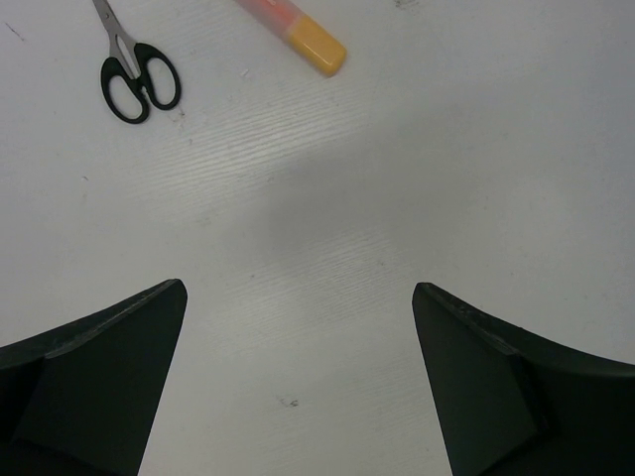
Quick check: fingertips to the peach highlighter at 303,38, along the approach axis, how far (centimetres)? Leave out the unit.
21.7

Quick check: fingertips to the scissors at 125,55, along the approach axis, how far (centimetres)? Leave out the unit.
21.8

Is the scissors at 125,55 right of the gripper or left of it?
left

